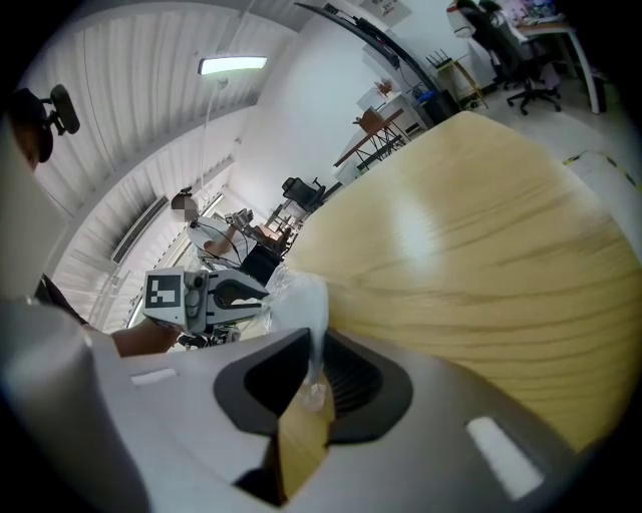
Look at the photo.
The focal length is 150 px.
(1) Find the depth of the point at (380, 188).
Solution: 27.2 centimetres
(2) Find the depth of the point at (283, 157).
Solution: 339.5 centimetres
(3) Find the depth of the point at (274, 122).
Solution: 270.7 centimetres
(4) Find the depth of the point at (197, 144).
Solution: 213.1 centimetres
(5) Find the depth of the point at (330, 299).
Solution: 20.4 centimetres
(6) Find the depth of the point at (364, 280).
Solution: 17.5 centimetres
